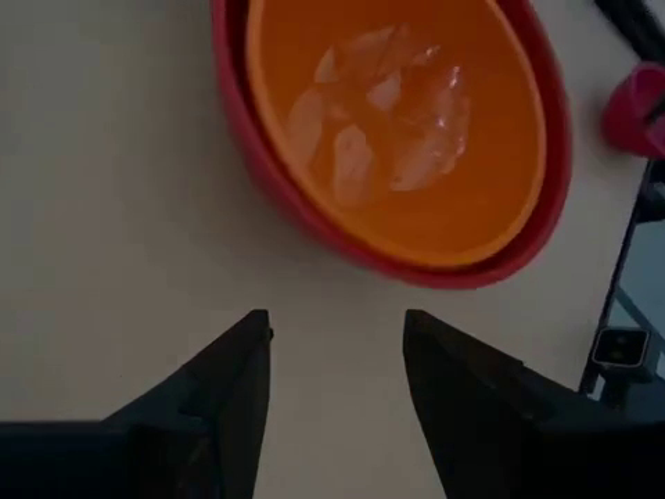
### what depth is the point at (324,204) at
I need it in cm. Round it.
The camera is 22 centimeters from the point at (324,204).

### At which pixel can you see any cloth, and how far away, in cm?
I can't find the cloth in this picture.

### Which is farther out, the point at (172,234) or the point at (166,406)?
The point at (172,234), it's more distant.

### Point to an orange bowl, then give the depth in cm.
(396,126), 32 centimeters

